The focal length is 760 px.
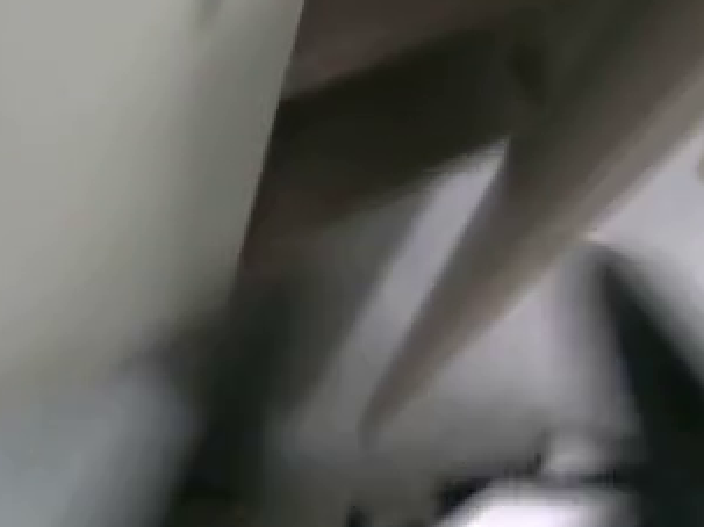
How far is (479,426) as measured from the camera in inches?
34.06

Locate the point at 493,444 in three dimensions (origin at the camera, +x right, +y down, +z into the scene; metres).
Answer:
(0.165, 0.212, 0.861)

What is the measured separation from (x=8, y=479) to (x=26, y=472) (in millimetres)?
17

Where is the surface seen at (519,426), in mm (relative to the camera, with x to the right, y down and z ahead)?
(200, 194, 880)

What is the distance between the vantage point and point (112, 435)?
0.748 metres

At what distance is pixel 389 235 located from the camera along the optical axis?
0.908 meters

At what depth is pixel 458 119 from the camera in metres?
0.890

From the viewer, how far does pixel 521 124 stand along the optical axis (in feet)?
2.934

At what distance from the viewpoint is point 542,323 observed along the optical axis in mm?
943

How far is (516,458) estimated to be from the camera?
867mm

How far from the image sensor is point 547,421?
893 mm

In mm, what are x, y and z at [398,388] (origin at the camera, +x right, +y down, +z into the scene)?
(53, 143, 851)

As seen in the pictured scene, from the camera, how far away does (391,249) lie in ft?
3.005
